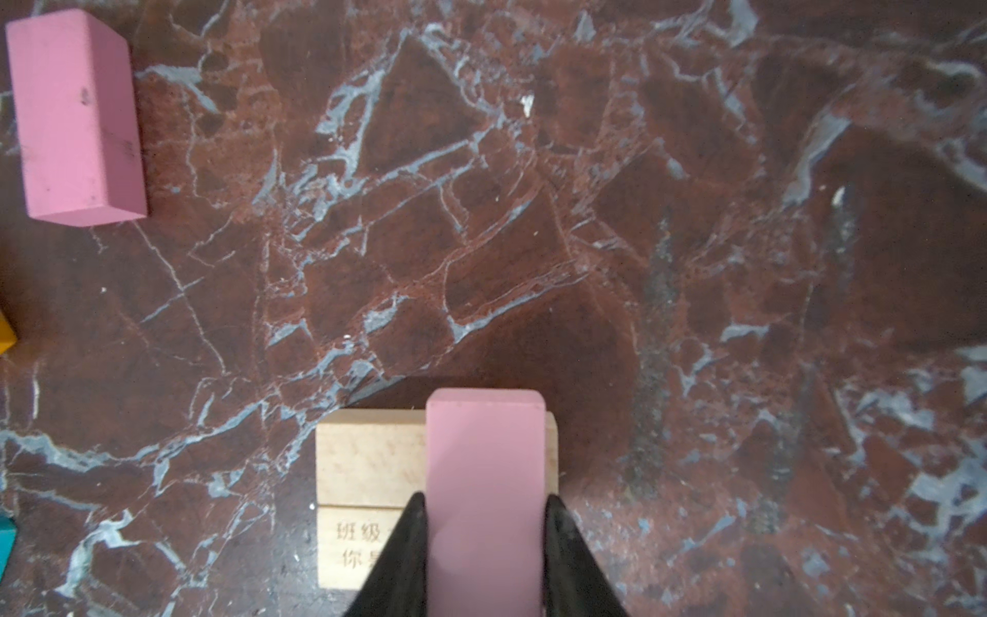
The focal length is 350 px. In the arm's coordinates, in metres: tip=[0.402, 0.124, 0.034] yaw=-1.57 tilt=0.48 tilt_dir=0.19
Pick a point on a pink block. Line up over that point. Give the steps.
Pink block: at (483, 454)
Where the gripper would land: (477, 509)
Gap right in the image ≈ 0.003 m
Gap up in the image ≈ 0.019 m
Image right, in the arm's axes = (cos(yaw), sin(yaw)) = (cos(-1.57), sin(-1.57)) = (0.001, -1.000)
Image up, in the arm's axes = (-sin(yaw), cos(yaw)) = (1.000, 0.001)
Move = gap right × image right + gap up × image up = 0.003 × (0.001, -1.000) + 0.019 × (1.000, 0.001) = (0.019, -0.003) m
Target = tip + move = (0.402, 0.124) + (0.019, -0.003) = (0.421, 0.121) m
Distance to move = √(0.019² + (-0.003)²) = 0.019 m
Already lined up (within 0.02 m)? 0.019 < 0.02, so yes
